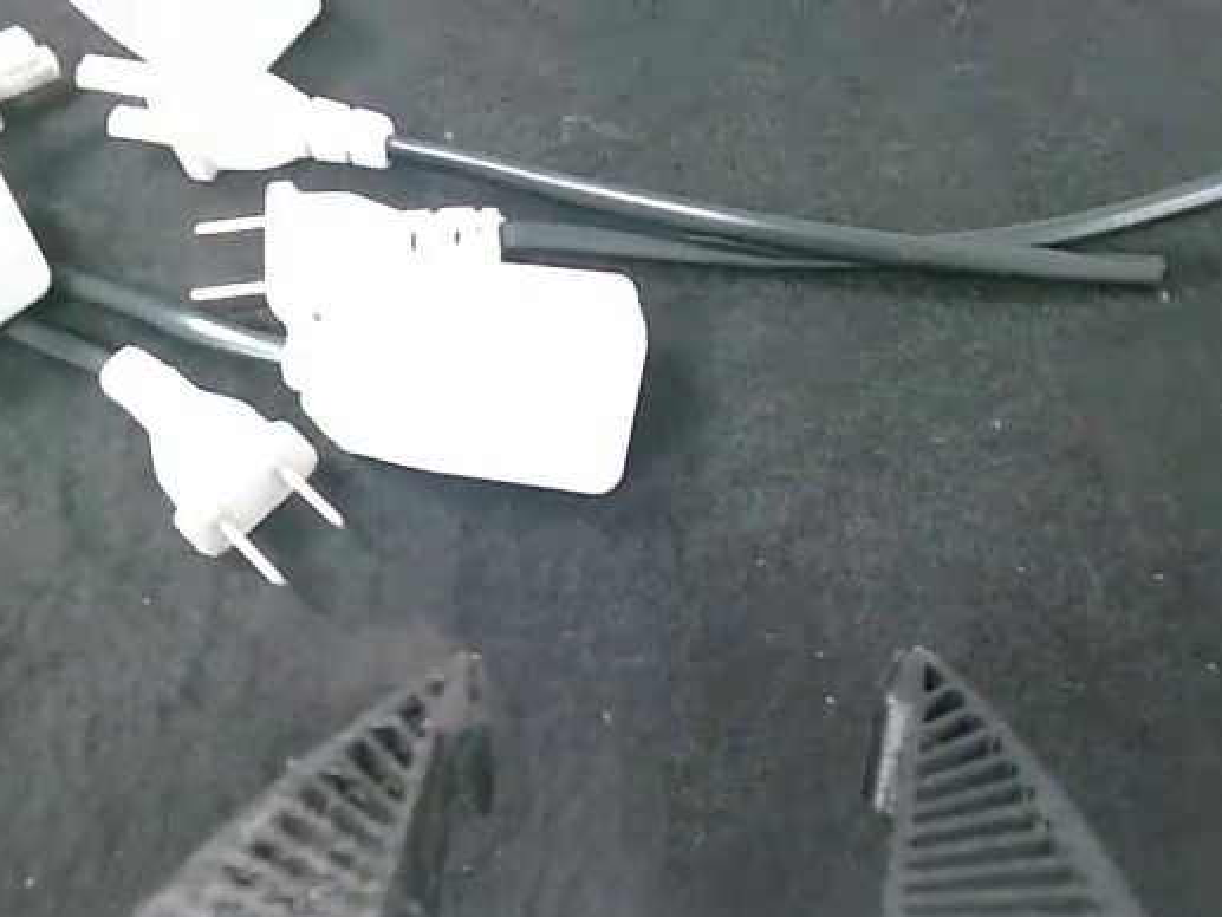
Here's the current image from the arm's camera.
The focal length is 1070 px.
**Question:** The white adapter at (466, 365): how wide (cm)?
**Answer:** ~3.3 centimetres

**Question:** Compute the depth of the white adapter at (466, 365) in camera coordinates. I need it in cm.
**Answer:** ~16.4 centimetres

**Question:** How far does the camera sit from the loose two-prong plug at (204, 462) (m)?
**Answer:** ~0.173 metres

